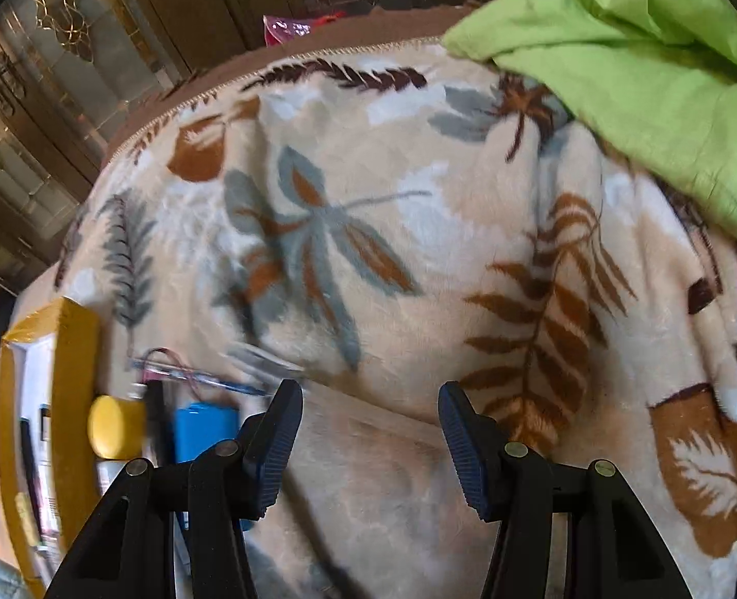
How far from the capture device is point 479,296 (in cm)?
13.7

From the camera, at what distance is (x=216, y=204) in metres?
0.20

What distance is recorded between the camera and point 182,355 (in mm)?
154

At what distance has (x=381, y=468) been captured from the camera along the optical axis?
122 millimetres

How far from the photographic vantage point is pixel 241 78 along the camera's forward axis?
1.036 ft

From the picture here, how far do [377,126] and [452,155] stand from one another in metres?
0.07

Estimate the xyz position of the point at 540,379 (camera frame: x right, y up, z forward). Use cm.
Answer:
(7.5, -3.4, 12.1)

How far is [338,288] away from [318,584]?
0.484 ft

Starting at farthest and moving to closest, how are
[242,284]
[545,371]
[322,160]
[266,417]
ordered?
1. [322,160]
2. [242,284]
3. [545,371]
4. [266,417]

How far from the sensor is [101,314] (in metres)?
0.20

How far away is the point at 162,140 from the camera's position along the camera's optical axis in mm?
287

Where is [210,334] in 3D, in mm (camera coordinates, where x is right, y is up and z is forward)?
(-83, -18, 153)

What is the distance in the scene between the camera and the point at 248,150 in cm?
20.1

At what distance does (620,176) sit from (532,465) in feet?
0.66

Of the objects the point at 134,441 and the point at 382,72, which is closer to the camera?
the point at 134,441

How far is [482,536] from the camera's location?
0.324 ft

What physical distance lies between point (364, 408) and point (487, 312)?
6.9 centimetres

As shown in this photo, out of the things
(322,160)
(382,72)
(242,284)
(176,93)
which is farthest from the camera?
(176,93)

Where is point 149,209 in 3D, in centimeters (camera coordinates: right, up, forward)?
(-19.0, 8.1, 22.2)

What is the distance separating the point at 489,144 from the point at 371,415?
0.16m

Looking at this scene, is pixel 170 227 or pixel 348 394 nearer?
pixel 348 394

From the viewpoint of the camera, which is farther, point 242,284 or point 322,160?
point 322,160

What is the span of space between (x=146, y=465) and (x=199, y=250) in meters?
0.15
